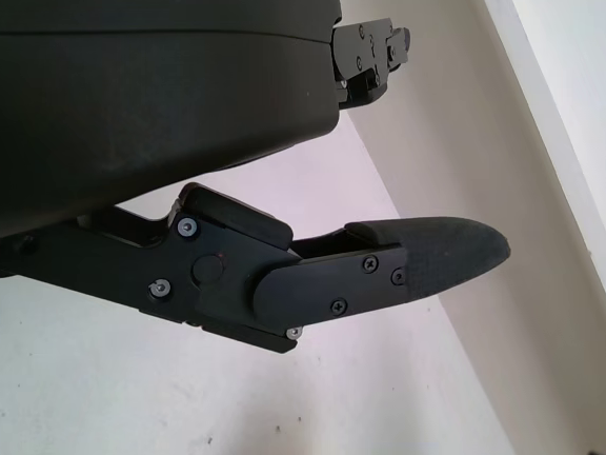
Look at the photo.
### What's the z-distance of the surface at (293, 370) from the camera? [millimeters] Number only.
290

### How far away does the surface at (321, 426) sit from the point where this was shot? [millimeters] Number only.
296

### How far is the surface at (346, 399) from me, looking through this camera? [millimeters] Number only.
338

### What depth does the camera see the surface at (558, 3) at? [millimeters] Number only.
503

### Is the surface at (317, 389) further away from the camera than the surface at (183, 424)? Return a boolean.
true

